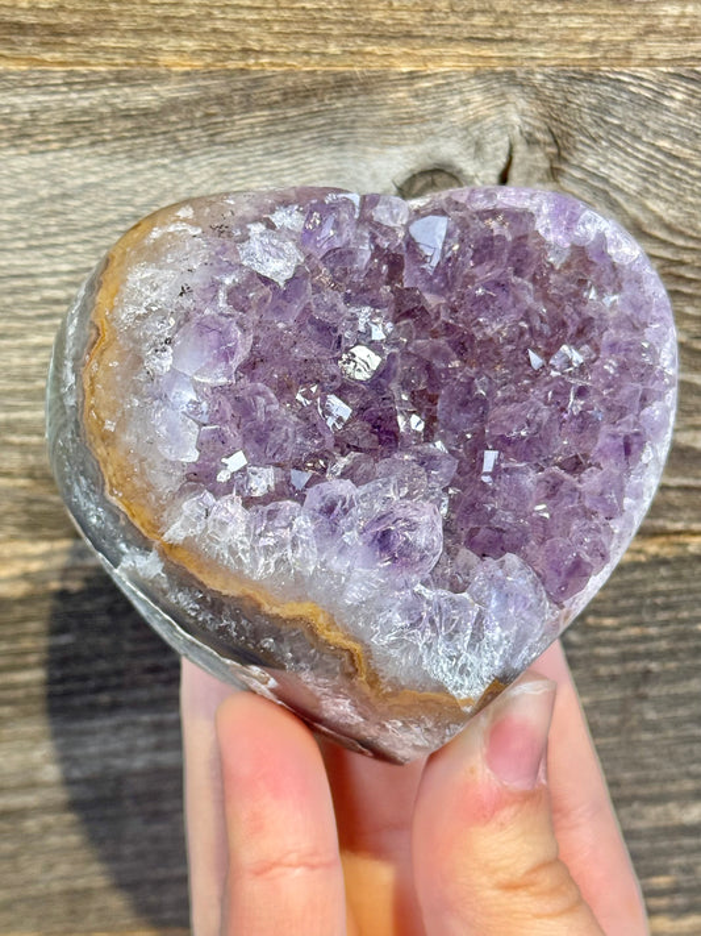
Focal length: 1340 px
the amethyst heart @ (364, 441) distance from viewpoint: 18.3 cm
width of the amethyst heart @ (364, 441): 8.5 cm
